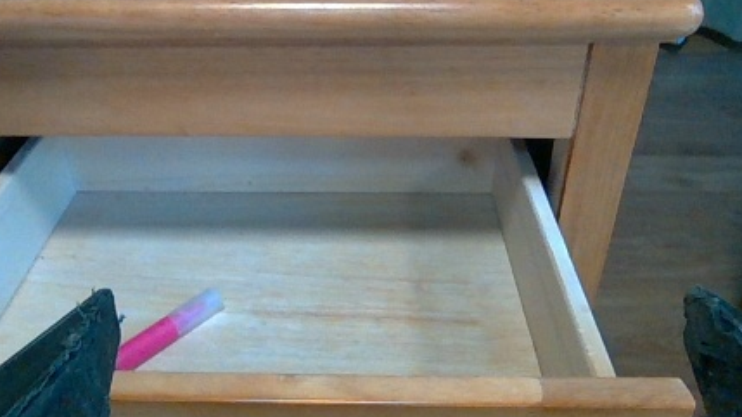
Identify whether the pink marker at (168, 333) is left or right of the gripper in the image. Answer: Left
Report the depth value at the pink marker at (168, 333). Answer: 40.8cm
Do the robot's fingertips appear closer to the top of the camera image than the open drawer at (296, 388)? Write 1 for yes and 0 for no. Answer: 1
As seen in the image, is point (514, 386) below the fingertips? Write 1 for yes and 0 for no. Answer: 1
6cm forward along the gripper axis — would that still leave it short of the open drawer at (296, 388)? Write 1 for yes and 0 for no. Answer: 1
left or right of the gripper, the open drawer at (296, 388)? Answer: Left
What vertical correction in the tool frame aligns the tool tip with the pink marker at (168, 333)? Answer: 22.7cm down
